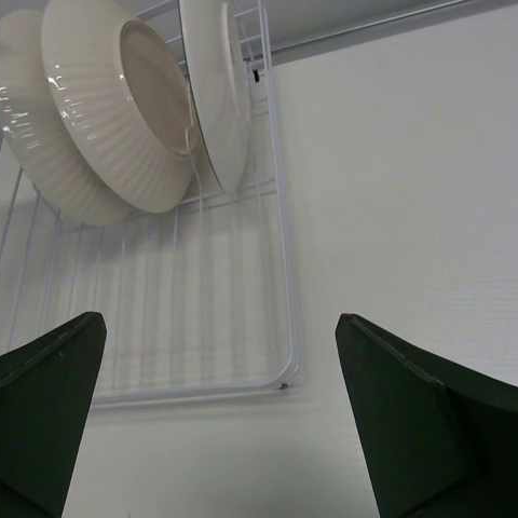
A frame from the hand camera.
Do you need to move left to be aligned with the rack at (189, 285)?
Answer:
Yes.
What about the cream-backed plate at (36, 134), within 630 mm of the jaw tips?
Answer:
Yes.
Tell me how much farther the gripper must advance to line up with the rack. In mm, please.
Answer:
Approx. 181 mm.
